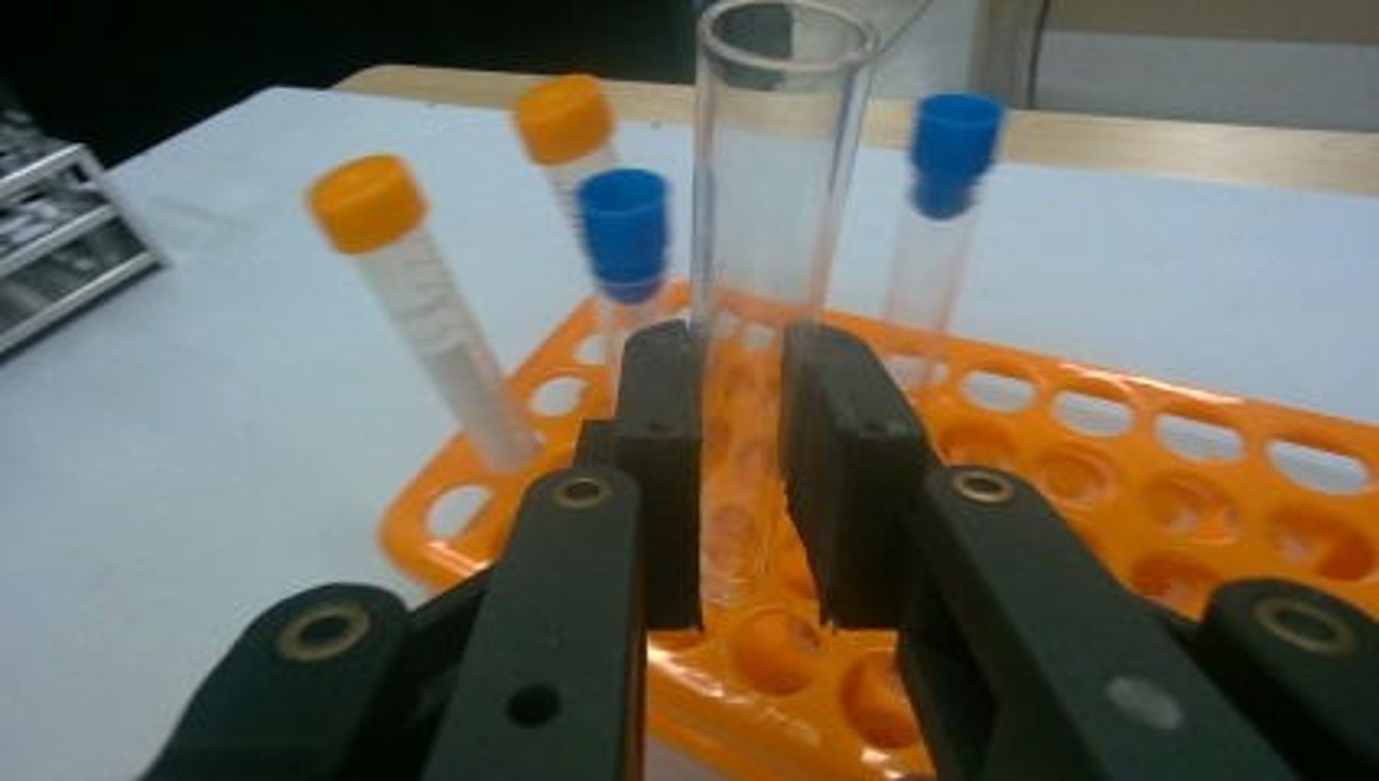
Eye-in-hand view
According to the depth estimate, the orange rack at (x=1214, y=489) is 15 cm from the camera.
